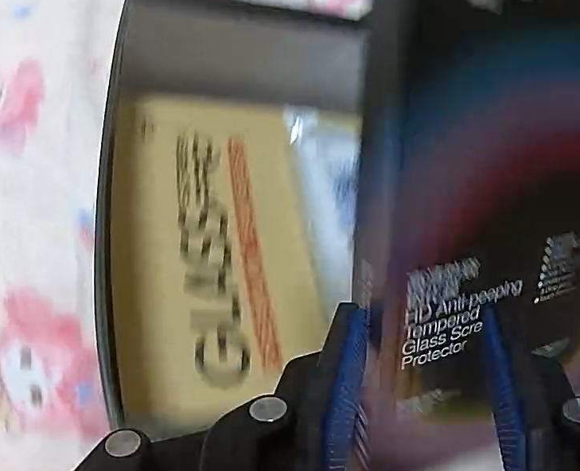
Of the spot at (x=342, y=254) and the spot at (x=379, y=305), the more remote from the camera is the spot at (x=342, y=254).
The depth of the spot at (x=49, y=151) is 28.6 cm.
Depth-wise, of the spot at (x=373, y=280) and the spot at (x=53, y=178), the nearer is the spot at (x=373, y=280).
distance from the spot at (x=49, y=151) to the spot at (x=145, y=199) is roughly 8.1 cm
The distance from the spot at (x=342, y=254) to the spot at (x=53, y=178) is 18.4 cm.
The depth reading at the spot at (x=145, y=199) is 27.2 cm.
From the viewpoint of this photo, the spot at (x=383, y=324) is 12.3 cm away.
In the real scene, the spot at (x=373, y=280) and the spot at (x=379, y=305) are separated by 0.7 cm, point to point.
